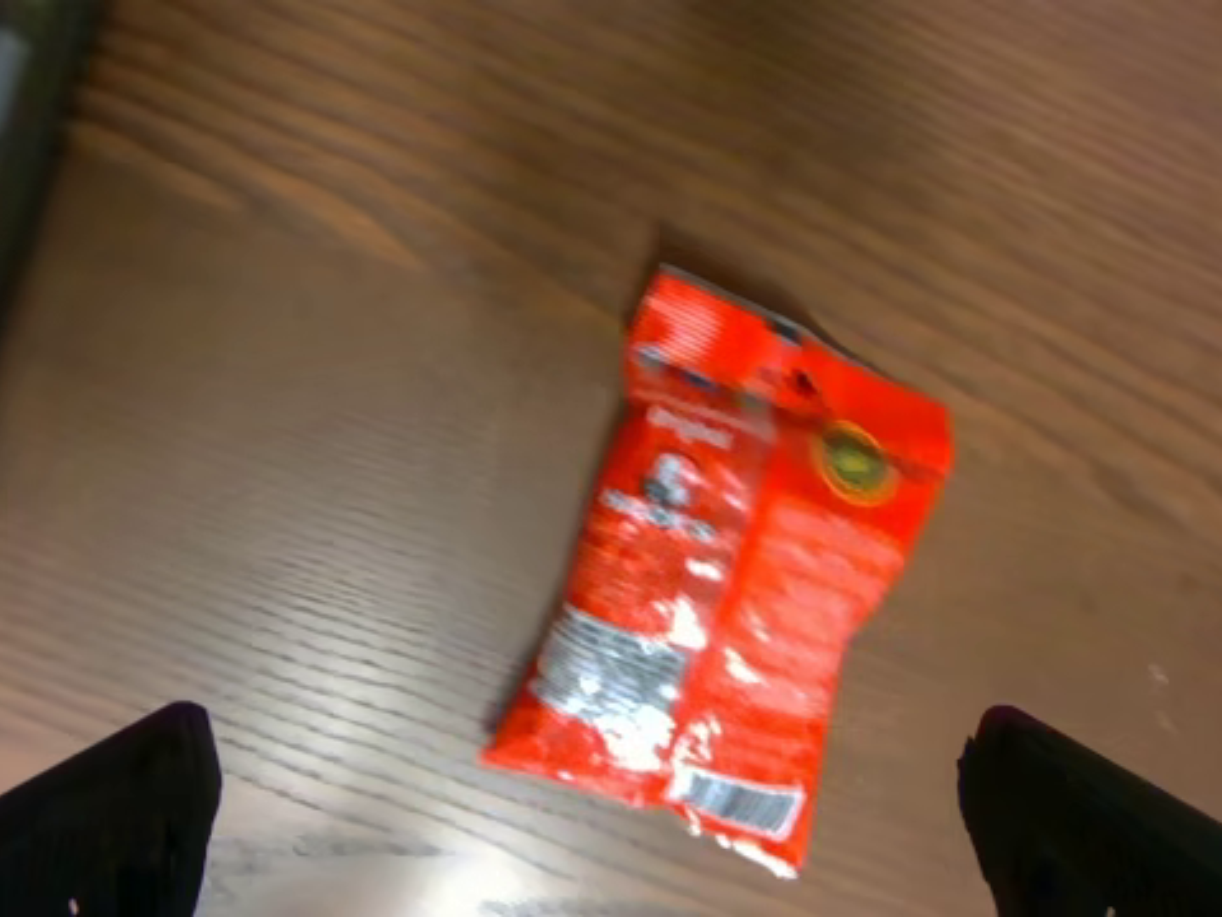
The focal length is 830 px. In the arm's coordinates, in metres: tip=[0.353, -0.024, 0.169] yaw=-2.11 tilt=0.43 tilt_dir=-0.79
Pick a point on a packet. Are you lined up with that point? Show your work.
Packet: pixel (777, 457)
Spot straight below the gripper: (518, 537)
Gap right in the picture ≈ 0.076 m
Gap up in the picture ≈ 0.028 m
Picture right, in the arm's axes = (cos(yaw), sin(yaw)) = (cos(-2.11), sin(-2.11)) = (-0.513, -0.858)
Picture up, in the arm's axes = (-sin(yaw), cos(yaw)) = (0.858, -0.513)
Move = gap right × picture right + gap up × picture up = 0.076 × (-0.513, -0.858) + 0.028 × (0.858, -0.513) = (-0.015, -0.080) m
New position = tip + move = (0.353, -0.024) + (-0.015, -0.080) = (0.338, -0.104) m
Distance to move = √((-0.015)² + (-0.080)²) = 0.081 m
Lined up (within 0.02 m)? 0.081 ≥ 0.02, so no
